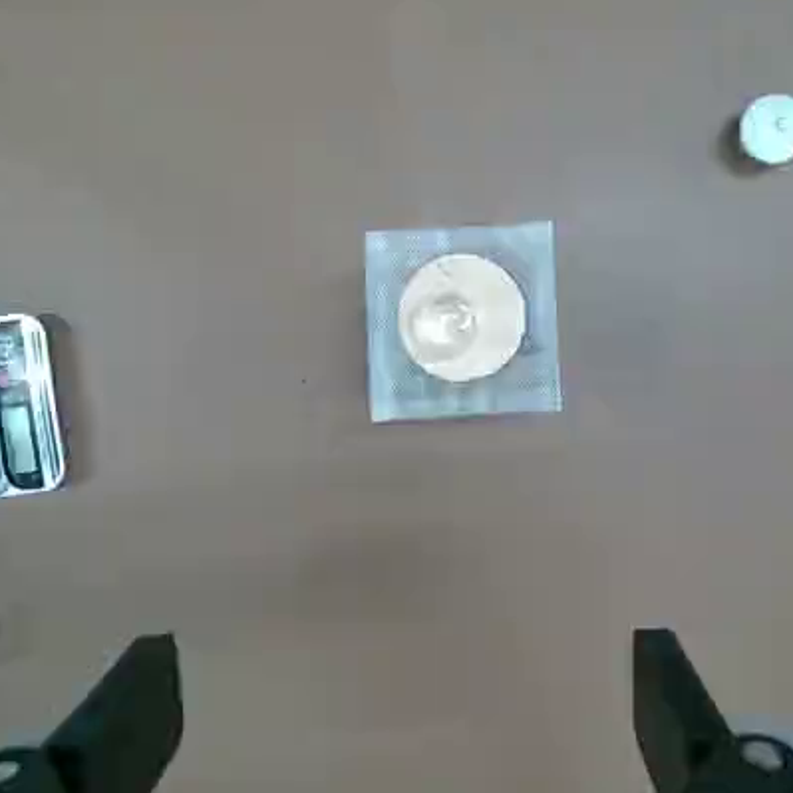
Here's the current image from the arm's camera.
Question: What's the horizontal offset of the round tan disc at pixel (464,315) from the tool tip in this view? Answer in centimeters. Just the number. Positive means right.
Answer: +1.3

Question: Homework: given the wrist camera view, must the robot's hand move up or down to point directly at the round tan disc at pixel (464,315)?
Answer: up

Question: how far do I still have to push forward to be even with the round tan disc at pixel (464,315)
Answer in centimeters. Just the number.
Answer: 35.5

